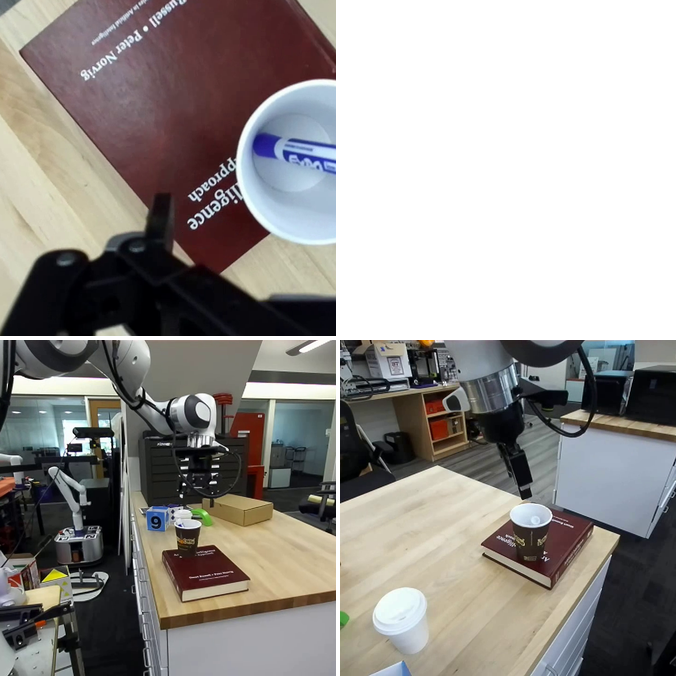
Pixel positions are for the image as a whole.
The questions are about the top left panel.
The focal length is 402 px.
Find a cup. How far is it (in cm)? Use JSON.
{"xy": [320, 218], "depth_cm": 23.6}
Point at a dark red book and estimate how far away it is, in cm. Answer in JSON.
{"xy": [161, 89], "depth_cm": 31.9}
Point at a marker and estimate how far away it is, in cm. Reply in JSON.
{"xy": [312, 157], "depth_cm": 21.4}
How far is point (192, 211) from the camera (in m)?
0.33
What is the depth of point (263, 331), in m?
0.07
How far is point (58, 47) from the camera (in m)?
0.32
